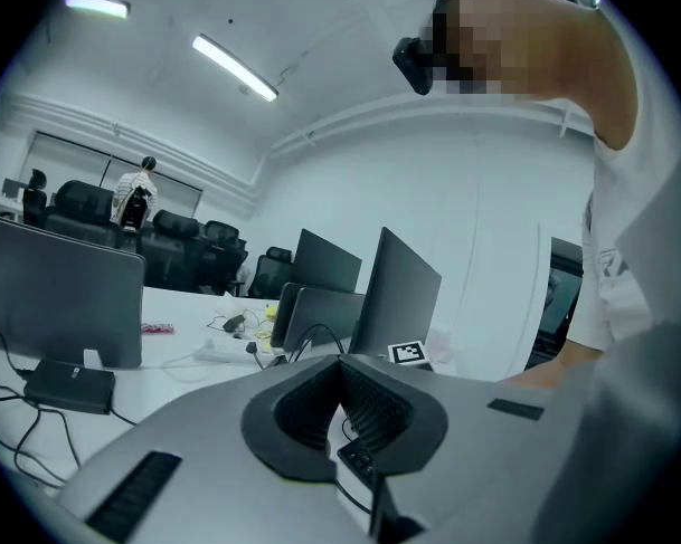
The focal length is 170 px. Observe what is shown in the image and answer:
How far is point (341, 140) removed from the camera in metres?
2.217

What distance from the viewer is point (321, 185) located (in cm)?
223.8

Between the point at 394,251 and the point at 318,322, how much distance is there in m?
0.391

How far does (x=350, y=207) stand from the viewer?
1.879 meters

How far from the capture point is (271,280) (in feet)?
6.772

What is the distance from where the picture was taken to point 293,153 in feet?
9.525

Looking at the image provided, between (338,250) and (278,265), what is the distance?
1.458 metres

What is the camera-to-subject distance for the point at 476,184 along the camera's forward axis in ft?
3.752

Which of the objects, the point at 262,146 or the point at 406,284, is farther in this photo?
the point at 262,146

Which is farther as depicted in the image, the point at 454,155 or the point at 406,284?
the point at 454,155

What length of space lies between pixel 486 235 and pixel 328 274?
4.154 feet

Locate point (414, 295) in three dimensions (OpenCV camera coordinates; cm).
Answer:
(25.5, 8.1, 55.3)

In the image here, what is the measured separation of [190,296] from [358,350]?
36.64 inches

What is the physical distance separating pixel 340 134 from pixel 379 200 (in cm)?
159.5

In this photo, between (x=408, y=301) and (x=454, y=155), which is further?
(x=454, y=155)

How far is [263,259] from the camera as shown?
6.935 feet

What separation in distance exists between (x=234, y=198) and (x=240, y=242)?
3.893 ft

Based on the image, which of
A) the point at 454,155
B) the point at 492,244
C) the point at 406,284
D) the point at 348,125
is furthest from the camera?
the point at 348,125

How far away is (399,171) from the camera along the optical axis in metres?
1.594

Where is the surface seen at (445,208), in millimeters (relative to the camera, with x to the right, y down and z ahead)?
(915, -557, 1288)

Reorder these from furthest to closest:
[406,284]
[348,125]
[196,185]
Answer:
1. [196,185]
2. [348,125]
3. [406,284]

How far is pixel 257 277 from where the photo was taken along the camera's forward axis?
6.743ft

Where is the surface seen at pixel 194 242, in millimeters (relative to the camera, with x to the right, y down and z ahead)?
(-1160, -234, 1084)
